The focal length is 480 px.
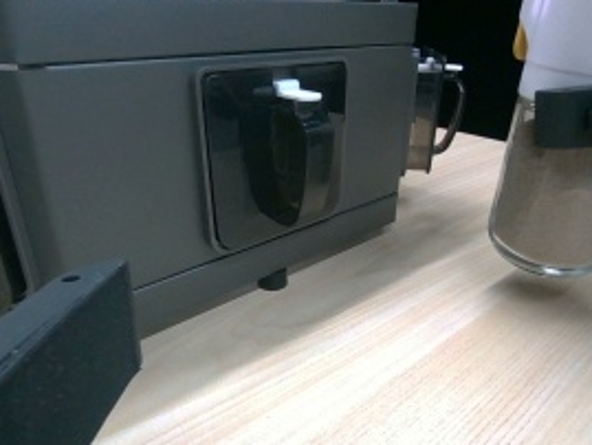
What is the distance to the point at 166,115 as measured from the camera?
18.9cm

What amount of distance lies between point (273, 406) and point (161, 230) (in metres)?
0.085

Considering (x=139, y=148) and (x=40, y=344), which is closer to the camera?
(x=40, y=344)

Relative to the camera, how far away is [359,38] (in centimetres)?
24.3

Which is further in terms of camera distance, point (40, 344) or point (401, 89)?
point (401, 89)

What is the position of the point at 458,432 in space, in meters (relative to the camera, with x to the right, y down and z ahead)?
(0.059, 0.076, 0.168)

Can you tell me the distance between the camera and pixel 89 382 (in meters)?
0.077

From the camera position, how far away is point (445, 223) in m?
0.339

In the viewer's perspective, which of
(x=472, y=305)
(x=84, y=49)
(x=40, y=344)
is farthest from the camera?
(x=472, y=305)

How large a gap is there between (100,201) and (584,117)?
0.189 m

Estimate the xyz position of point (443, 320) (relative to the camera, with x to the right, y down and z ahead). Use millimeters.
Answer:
(73, 48, 231)

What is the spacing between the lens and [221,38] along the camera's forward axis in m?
0.194

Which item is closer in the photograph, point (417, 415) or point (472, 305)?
point (417, 415)

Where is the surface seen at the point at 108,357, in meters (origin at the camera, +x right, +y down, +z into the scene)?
(-0.032, 0.023, 0.083)

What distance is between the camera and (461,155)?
0.506 m

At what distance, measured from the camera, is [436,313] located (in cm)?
23.6

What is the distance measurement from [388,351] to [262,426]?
67 mm

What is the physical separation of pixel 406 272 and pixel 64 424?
227 mm

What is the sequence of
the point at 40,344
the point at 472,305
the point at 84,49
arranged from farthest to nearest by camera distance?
the point at 472,305
the point at 84,49
the point at 40,344

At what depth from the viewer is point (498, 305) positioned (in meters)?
0.243

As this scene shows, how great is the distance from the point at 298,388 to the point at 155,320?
0.073m

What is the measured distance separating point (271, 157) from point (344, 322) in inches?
3.40

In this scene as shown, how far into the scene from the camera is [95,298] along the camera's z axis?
0.262ft
